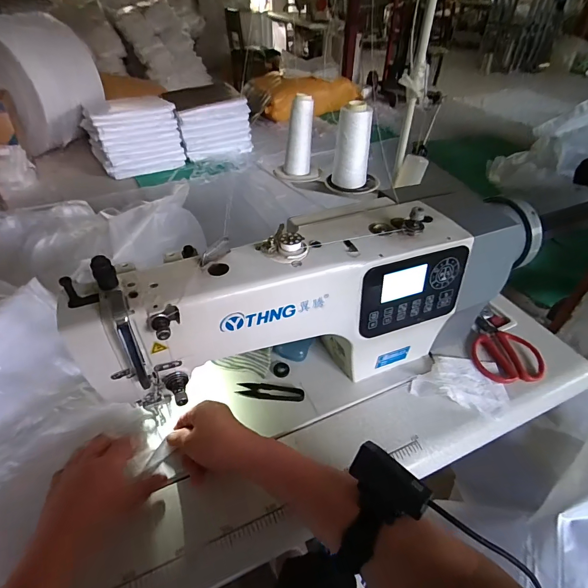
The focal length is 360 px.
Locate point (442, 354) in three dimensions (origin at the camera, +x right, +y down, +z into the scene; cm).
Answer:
(24.4, 10.0, 59.6)

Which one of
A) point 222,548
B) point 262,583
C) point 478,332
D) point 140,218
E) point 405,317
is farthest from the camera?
point 140,218

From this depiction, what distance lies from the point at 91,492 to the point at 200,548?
0.421 feet

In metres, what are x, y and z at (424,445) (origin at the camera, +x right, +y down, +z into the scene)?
(0.172, 0.199, 0.477)

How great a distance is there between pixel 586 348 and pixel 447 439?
1.393 metres

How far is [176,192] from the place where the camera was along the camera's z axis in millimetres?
1865

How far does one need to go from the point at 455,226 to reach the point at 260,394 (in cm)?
35.0

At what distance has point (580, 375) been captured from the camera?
1.829 feet

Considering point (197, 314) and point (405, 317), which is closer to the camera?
point (197, 314)

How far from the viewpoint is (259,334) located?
399 millimetres

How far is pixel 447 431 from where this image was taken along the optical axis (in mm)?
493

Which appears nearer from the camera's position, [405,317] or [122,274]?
[122,274]

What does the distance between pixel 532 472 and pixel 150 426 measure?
0.716 m

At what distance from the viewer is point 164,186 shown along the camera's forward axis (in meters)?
2.551

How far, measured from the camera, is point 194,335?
1.235ft

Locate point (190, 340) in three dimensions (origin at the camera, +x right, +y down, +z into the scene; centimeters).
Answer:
(-10.8, 4.8, 37.6)

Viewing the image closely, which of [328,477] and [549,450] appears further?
[549,450]

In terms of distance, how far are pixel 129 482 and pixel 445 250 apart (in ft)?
1.445

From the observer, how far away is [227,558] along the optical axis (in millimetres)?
386

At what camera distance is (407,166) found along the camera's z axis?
778mm

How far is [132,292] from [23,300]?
0.268 metres

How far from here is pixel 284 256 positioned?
397 mm

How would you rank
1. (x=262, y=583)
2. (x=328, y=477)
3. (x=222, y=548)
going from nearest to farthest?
(x=328, y=477) < (x=222, y=548) < (x=262, y=583)
